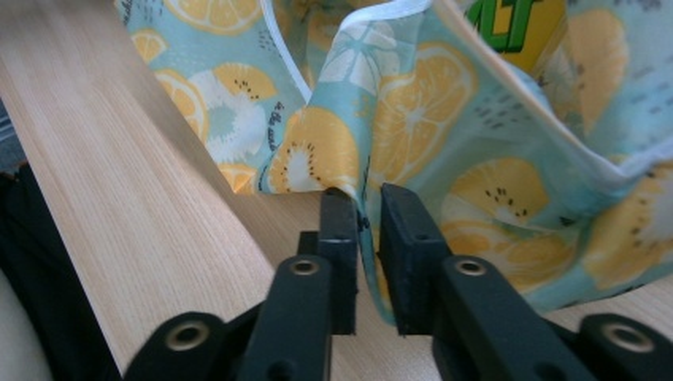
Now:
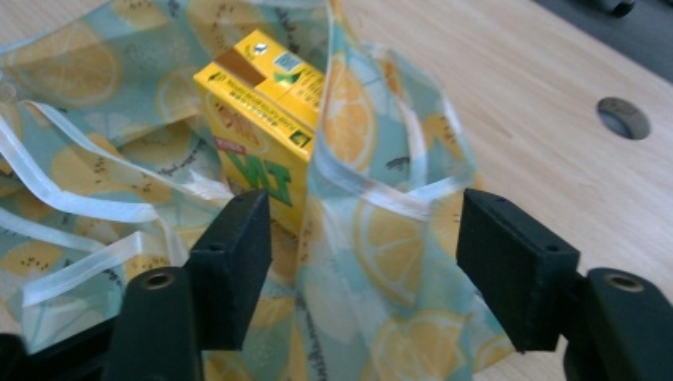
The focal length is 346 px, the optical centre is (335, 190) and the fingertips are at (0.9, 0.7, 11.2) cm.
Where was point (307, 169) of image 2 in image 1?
out of view
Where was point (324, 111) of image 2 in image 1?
out of view
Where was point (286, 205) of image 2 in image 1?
[510, 53]
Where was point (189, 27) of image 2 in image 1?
out of view
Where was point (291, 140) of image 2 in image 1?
out of view
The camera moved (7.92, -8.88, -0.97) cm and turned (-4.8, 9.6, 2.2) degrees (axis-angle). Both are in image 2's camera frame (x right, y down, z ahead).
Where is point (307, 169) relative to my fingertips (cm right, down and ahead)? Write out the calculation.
Same point in image 1: out of view, so can't triangulate
Estimated depth ~ 13.2 cm
Right of the camera = (x - centre x) * depth / focal length = (307 - 335) * 13.2 / 346 = -1.1 cm
Down from the camera = (y - centre y) * depth / focal length = (169 - 190) * 13.2 / 346 = -0.8 cm
From the fingertips = (right, down, depth) - fingertips = (-1.1, -0.8, 13.2) - (0.9, 0.7, 11.2) = (-2.0, -1.5, 2.0) cm
Between the fingers? no
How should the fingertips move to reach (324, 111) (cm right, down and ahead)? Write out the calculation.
Same point in image 1: out of view, so can't triangulate
Estimated depth ~ 13.6 cm
Right of the camera = (x - centre x) * depth / focal length = (324 - 335) * 13.6 / 346 = -0.4 cm
Down from the camera = (y - centre y) * depth / focal length = (111 - 190) * 13.6 / 346 = -3.1 cm
From the fingertips = (right, down, depth) - fingertips = (-0.4, -3.1, 13.6) - (0.9, 0.7, 11.2) = (-1.3, -3.8, 2.4) cm
Between the fingers? no
